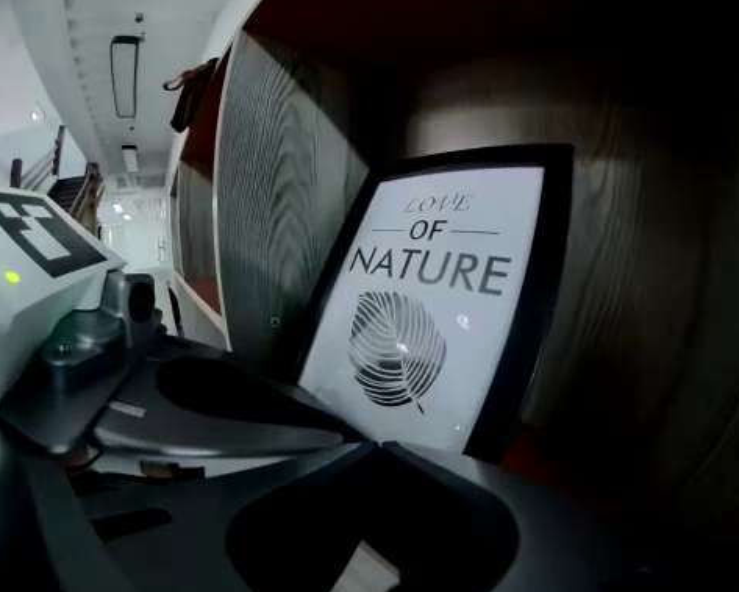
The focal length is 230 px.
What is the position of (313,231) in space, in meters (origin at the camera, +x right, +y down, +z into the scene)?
(-0.044, -0.051, 0.183)

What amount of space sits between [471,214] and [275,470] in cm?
15.1

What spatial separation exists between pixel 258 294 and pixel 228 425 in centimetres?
10.0

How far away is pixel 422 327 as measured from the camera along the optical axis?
12.0cm

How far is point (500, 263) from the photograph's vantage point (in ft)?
0.349

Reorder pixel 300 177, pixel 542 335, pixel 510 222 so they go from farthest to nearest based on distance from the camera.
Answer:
pixel 300 177, pixel 510 222, pixel 542 335

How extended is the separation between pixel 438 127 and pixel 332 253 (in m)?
0.133

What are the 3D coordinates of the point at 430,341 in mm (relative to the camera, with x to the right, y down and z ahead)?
(31, 22, 115)

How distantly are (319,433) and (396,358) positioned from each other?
0.181 ft

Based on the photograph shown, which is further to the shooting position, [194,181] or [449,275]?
[194,181]

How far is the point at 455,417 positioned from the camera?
0.093 meters

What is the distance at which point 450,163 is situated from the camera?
0.149m

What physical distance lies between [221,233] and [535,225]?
0.574ft

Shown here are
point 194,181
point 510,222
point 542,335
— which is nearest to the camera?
point 542,335

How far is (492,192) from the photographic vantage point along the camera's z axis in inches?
4.80

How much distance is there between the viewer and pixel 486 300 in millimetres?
105

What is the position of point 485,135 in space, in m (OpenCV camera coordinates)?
(0.080, -0.116, 0.144)

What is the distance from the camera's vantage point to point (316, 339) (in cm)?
16.8

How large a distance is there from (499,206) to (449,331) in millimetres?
74

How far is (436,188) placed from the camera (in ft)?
0.489

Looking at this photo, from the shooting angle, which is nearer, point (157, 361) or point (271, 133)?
point (157, 361)

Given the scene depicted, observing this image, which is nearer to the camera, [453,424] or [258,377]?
[453,424]

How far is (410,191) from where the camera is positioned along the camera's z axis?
164 mm
